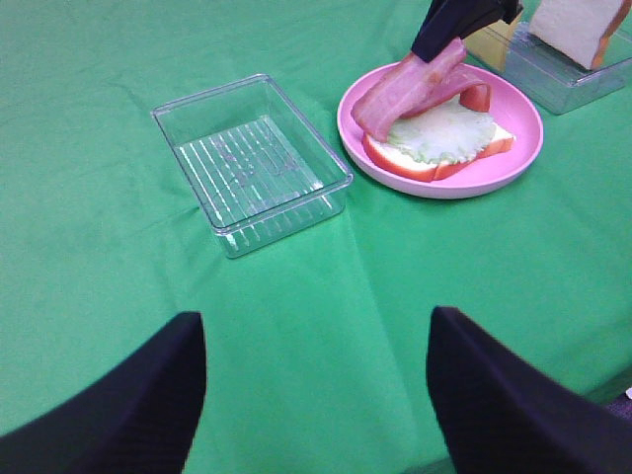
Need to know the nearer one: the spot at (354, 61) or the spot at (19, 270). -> spot at (19, 270)
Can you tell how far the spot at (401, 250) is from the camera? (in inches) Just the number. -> 17.3
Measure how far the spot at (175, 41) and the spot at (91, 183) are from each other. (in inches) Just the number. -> 10.8
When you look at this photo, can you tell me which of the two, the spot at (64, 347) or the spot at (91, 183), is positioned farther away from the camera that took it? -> spot at (91, 183)
